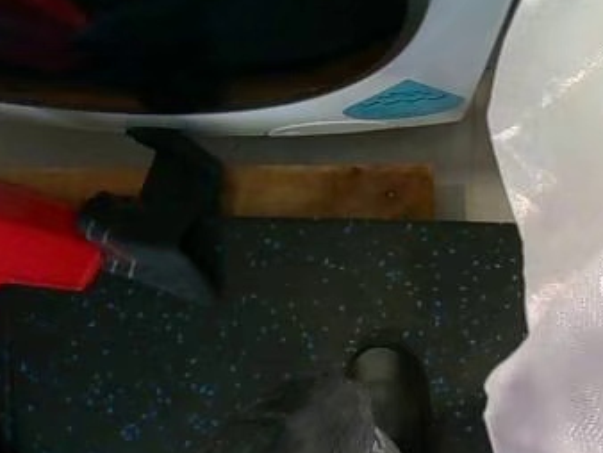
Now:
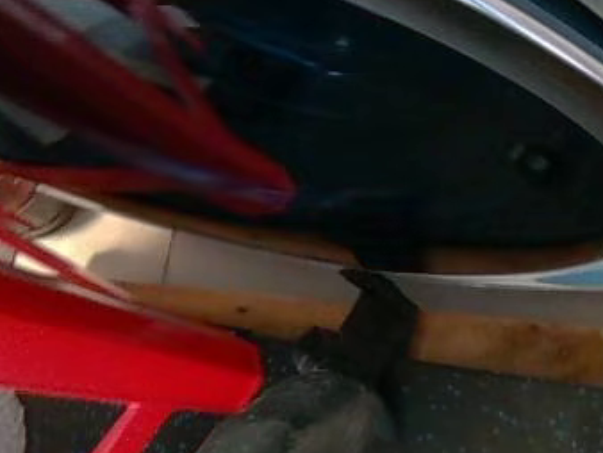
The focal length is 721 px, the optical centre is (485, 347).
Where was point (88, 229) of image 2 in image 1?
out of view
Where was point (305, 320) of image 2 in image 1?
[92, 187]
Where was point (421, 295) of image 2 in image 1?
[225, 149]
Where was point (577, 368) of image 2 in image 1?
[405, 208]
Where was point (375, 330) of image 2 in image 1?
[177, 192]
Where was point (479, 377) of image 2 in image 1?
[297, 225]
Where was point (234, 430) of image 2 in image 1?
on the gripper
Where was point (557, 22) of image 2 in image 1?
out of view
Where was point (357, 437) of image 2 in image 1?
on the gripper
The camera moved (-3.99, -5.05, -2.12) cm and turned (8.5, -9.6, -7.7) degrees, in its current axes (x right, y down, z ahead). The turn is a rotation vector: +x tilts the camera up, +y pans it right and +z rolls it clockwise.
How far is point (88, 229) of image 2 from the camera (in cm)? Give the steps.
Match in image 1: out of view, so can't triangulate
Depth by eye ≈ 87.1 cm
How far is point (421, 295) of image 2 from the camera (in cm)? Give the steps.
Match in image 1: (225, 149)
Lens distortion: small
Without the rotation = (225, 149) rotated by (-8.5, 9.6, 7.7) degrees = (380, 243)
Shift in y = 243 - 295 = -52 px
Pixels from centre = 243 - 347 = -104 px
Depth = (focal length × move down - pixels from centre × move ahead) / shift = (721 × (-5.05) - (-104) × (-2.12)) / (-52) = (-3641.05 - 220.48) / (-52) = -3861.53 / (-52) = 74.3 cm
